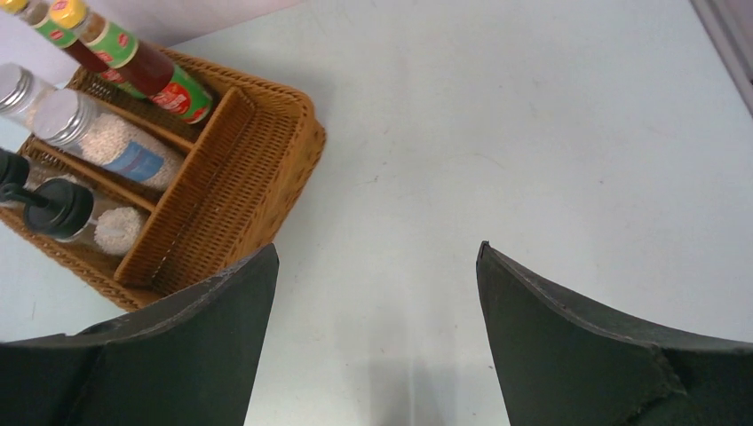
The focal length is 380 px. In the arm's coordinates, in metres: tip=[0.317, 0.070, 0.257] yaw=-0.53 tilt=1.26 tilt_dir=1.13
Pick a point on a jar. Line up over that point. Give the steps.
Jar: at (76, 124)
Where the gripper would land: (446, 314)
Gap right in the picture ≈ -0.330 m
Gap up in the picture ≈ 0.173 m
Picture right, in the arm's axes = (cos(yaw), sin(yaw)) = (cos(-0.53), sin(-0.53)) = (0.863, -0.506)
Picture up, in the arm's axes = (-sin(yaw), cos(yaw)) = (0.506, 0.863)
Move = gap right · picture right + gap up · picture up = -0.330 · (0.863, -0.506) + 0.173 · (0.506, 0.863) = (-0.197, 0.316) m
New position = tip + move = (0.317, 0.070) + (-0.197, 0.316) = (0.120, 0.386) m
Distance to move = √((-0.197)² + 0.316²) = 0.372 m
Lined up to begin with (within 0.02 m)? 0.372 ≥ 0.02, so no
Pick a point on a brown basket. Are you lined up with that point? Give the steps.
Brown basket: at (217, 215)
Where the gripper would land: (446, 314)
Gap right in the picture ≈ -0.270 m
Gap up in the picture ≈ 0.124 m
Picture right, in the arm's axes = (cos(yaw), sin(yaw)) = (cos(-0.53), sin(-0.53)) = (0.863, -0.506)
Picture up, in the arm's axes = (-sin(yaw), cos(yaw)) = (0.506, 0.863)
Move = gap right · picture right + gap up · picture up = -0.270 · (0.863, -0.506) + 0.124 · (0.506, 0.863) = (-0.170, 0.244) m
New position = tip + move = (0.317, 0.070) + (-0.170, 0.244) = (0.147, 0.314) m
Distance to move = √((-0.170)² + 0.244²) = 0.297 m
Lined up (within 0.02 m)? 0.297 ≥ 0.02, so no
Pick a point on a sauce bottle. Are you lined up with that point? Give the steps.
Sauce bottle: at (145, 66)
Where the gripper would land: (446, 314)
Gap right in the picture ≈ -0.299 m
Gap up in the picture ≈ 0.261 m
Picture right, in the arm's axes = (cos(yaw), sin(yaw)) = (cos(-0.53), sin(-0.53)) = (0.863, -0.506)
Picture up, in the arm's axes = (-sin(yaw), cos(yaw)) = (0.506, 0.863)
Move = gap right · picture right + gap up · picture up = -0.299 · (0.863, -0.506) + 0.261 · (0.506, 0.863) = (-0.126, 0.377) m
New position = tip + move = (0.317, 0.070) + (-0.126, 0.377) = (0.191, 0.447) m
Distance to move = √((-0.126)² + 0.377²) = 0.397 m
Lined up (within 0.02 m)? 0.397 ≥ 0.02, so no
